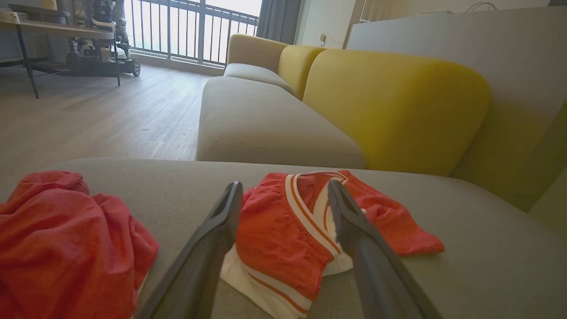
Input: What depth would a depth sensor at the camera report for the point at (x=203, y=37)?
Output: about 338.8 cm
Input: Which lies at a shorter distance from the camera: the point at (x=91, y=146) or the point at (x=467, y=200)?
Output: the point at (x=467, y=200)
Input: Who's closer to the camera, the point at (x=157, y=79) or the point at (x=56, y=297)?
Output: the point at (x=56, y=297)
